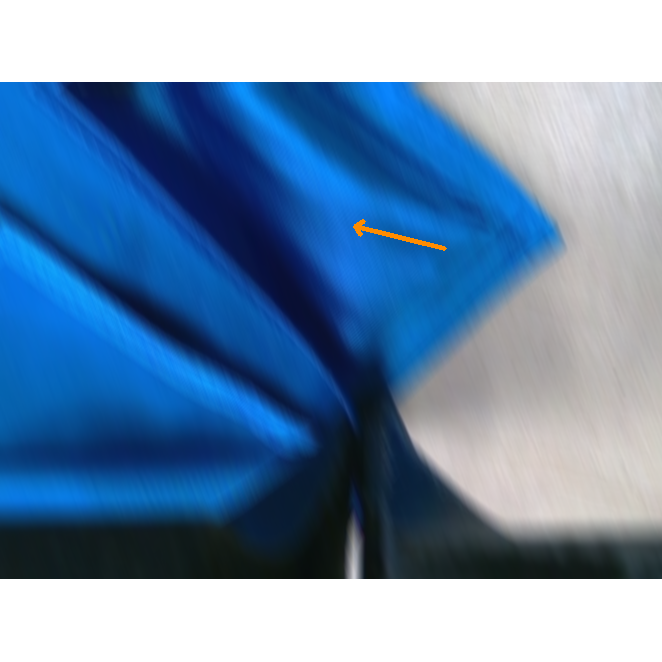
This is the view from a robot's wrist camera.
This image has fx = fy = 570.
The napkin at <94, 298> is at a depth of 0.140 m.
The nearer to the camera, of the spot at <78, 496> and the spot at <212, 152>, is the spot at <212, 152>.
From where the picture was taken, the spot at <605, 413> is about 0.141 m away.
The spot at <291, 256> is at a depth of 0.126 m.
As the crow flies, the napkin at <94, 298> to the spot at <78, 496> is 0.061 m.
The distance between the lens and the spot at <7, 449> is 0.169 m.
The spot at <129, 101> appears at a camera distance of 0.114 m.
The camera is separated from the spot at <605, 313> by 0.126 m.
